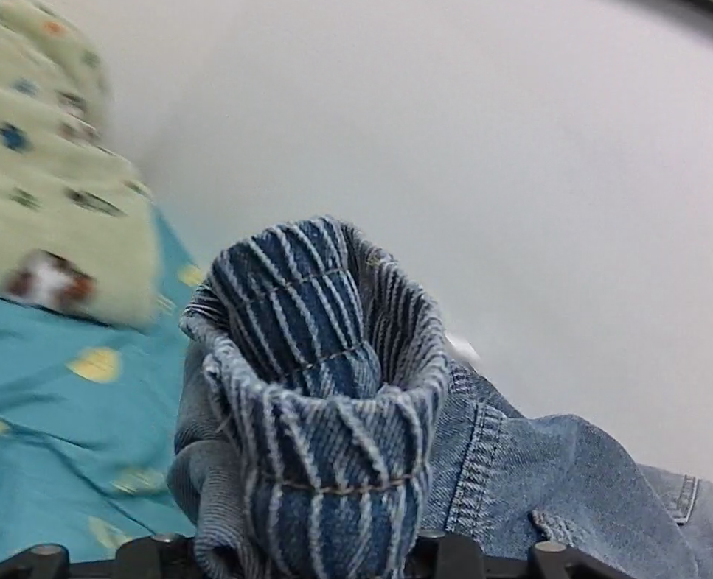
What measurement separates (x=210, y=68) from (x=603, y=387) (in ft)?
3.506

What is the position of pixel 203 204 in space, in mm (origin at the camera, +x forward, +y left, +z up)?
(1001, 284, 166)

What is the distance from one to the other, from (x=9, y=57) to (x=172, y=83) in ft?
1.774

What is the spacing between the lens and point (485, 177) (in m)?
0.586

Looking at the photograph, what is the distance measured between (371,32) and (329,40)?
0.336ft

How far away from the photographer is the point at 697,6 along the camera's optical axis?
0.439m

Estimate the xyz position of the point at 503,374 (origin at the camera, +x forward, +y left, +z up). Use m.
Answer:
(0.510, -0.143, -0.078)

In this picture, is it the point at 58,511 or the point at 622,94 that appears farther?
the point at 622,94

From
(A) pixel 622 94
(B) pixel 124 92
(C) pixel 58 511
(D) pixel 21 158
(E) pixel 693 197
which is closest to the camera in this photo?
(C) pixel 58 511

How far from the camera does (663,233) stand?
0.437m

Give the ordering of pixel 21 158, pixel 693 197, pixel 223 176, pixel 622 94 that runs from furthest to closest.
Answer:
pixel 223 176, pixel 21 158, pixel 622 94, pixel 693 197

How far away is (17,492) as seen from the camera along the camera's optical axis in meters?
0.351

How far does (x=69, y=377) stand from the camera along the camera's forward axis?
495 millimetres

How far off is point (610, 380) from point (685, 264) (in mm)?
123

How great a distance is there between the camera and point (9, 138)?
62.8 centimetres

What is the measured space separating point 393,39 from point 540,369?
1.722 ft

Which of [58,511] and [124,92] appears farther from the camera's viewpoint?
[124,92]

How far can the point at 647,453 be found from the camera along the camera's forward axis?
39.7 cm

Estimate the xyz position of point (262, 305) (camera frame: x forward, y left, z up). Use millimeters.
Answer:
(106, 18, -3)

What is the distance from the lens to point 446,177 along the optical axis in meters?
0.624

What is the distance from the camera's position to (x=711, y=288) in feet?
1.296

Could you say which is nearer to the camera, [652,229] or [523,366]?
[652,229]

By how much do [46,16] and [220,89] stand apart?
404 mm
